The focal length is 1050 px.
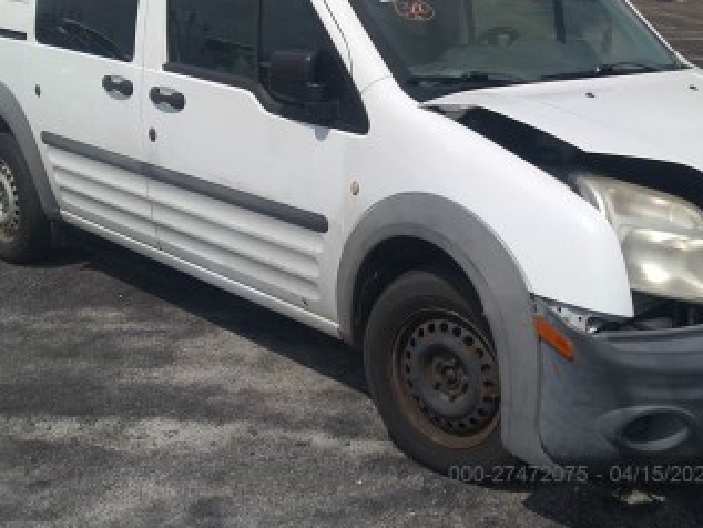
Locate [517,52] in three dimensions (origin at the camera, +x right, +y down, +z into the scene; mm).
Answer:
(625, -796, 3875)

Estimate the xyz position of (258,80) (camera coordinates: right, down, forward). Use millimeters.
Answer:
(-349, -691, 3964)

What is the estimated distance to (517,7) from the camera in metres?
4.07

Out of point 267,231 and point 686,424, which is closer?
point 686,424

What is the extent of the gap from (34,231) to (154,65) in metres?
1.71

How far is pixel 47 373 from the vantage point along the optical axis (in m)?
4.60

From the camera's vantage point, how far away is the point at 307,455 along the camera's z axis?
3.81m

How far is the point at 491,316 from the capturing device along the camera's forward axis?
310 centimetres

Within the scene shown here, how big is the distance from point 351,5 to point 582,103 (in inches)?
34.2

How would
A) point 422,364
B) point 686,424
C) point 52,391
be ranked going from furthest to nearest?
point 52,391, point 422,364, point 686,424

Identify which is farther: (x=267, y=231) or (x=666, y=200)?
(x=267, y=231)

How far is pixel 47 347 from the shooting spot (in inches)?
193

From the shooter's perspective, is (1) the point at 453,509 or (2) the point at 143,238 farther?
(2) the point at 143,238

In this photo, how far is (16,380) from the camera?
4539mm

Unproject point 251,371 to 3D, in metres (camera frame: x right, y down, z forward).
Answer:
(-0.42, 0.45, 4.55)

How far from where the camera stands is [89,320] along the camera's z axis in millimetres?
5215

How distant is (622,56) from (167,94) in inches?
73.1

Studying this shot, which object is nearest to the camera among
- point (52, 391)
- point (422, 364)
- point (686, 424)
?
point (686, 424)

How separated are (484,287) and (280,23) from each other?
1.38 m

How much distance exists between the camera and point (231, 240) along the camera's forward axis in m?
4.24

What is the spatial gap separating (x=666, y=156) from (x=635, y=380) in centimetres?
68

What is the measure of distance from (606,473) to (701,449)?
0.32 m

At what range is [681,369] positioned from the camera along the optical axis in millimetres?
2868
